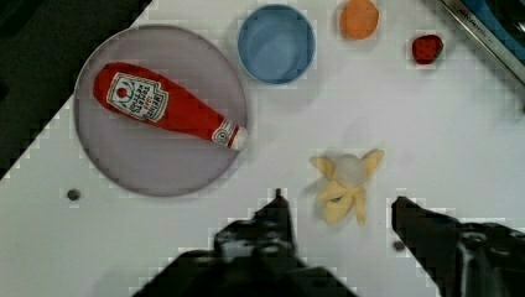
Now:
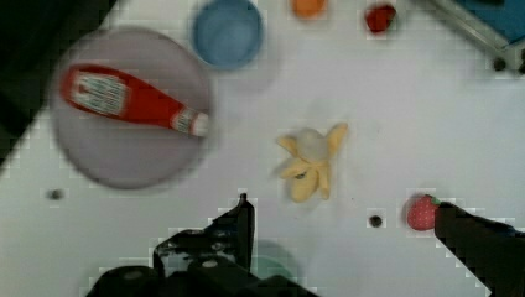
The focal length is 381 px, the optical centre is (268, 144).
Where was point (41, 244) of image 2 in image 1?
out of view
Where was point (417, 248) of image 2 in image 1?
[358, 233]
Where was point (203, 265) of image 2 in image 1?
on the gripper
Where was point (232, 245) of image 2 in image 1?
on the gripper
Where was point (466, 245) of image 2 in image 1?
on the gripper
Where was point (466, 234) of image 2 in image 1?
on the gripper
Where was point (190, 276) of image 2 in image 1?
on the gripper
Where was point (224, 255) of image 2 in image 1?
on the gripper
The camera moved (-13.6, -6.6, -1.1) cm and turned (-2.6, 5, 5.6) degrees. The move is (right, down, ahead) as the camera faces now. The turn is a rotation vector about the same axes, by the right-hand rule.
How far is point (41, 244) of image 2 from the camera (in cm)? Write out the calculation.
Same point in image 1: out of view, so can't triangulate
Depth ≈ 54.1 cm
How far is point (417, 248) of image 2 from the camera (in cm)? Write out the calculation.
Same point in image 1: (358, 233)
Lens distortion: small
Corrected for the turn = (358, 233) rotated by (2.6, -5, -5.6) degrees = (330, 206)
Parallax in x = 330 - 417 = -87 px
Pixels from centre = 330 - 268 = 62 px
Depth = (focal length · move right - pixels from centre · move ahead) / parallax = (381 · (-13.6) - 62 · (-1.1)) / (-87) = (-5181.6 - (-68.2)) / (-87) = -5113.4 / (-87) = 58.8 cm
